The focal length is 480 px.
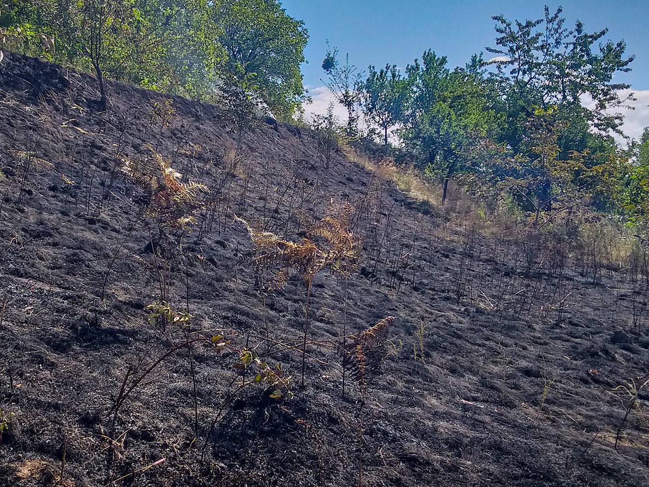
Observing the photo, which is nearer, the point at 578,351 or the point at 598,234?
the point at 578,351

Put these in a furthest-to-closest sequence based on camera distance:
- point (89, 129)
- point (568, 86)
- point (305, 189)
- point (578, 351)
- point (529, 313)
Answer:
point (568, 86) > point (305, 189) > point (89, 129) > point (529, 313) > point (578, 351)

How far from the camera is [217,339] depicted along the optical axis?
234 cm

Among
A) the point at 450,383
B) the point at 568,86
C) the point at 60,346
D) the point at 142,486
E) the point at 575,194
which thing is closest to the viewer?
the point at 142,486

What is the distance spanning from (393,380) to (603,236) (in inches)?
392

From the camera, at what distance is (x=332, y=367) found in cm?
349

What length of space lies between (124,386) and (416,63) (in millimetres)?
24328

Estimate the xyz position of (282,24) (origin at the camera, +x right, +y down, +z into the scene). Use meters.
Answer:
(-2.35, -12.14, 26.71)

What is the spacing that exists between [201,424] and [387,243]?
628cm

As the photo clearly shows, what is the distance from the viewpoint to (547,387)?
3.84m

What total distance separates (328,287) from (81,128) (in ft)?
15.8

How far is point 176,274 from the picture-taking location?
433 centimetres

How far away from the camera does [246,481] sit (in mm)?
2158

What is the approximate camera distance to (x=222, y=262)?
4.99 metres

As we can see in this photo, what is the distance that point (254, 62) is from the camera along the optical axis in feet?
89.3

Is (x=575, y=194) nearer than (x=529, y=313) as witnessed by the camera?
No

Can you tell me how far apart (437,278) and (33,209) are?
5.13m

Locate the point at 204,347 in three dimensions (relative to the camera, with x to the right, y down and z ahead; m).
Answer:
(-0.80, 0.69, 3.21)

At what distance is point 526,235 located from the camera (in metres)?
11.9

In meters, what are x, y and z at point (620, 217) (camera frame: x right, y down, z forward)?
(8.02, -0.70, 13.42)

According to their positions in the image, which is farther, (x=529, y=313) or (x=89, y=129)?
(x=89, y=129)

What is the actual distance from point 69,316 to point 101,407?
927 mm

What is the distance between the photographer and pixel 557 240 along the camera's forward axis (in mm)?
11337
